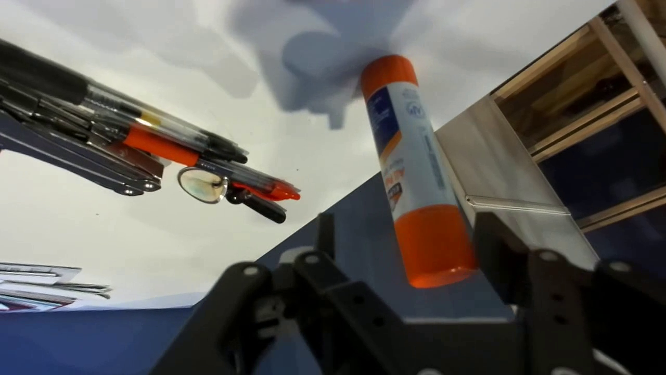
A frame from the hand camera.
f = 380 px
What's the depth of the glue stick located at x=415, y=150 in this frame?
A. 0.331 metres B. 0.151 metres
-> B
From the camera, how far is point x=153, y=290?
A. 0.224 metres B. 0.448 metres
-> B
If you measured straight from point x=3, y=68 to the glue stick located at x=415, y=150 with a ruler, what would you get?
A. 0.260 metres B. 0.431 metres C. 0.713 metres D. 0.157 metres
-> D
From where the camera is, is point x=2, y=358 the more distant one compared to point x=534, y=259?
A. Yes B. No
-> A
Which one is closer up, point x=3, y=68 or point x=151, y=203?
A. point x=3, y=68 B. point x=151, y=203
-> A
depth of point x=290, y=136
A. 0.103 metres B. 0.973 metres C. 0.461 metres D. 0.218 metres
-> D
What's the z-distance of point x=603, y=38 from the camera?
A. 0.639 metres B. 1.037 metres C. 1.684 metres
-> B
